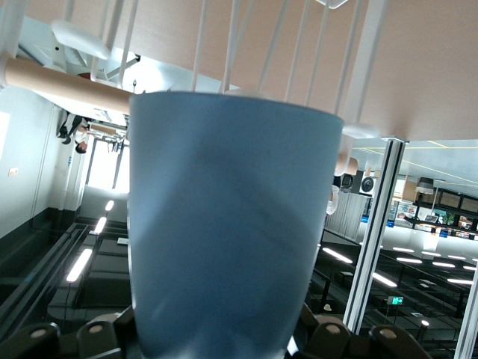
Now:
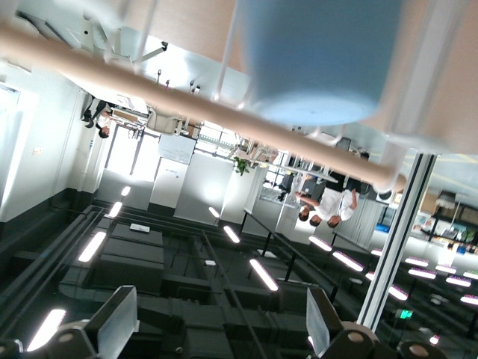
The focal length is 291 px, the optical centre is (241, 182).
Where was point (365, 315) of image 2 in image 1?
[355, 303]
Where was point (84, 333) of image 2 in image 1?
on the gripper
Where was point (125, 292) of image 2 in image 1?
on the gripper
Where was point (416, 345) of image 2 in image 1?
on the gripper
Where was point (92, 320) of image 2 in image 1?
on the gripper
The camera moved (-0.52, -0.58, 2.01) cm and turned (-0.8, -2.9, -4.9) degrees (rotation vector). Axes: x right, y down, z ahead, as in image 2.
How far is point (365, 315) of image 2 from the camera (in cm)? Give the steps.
Same point in image 1: (355, 303)
Lens distortion: small
With the camera's turn undone = (355, 303) rotated by (0.8, 2.9, 4.9) degrees = (361, 311)
Disparity in x = 361 - 365 = -4 px, too small to triangulate
Depth: about 82.4 cm
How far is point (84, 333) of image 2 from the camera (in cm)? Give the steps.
Same point in image 1: it moves with the camera, so can't triangulate
Depth: about 10.5 cm
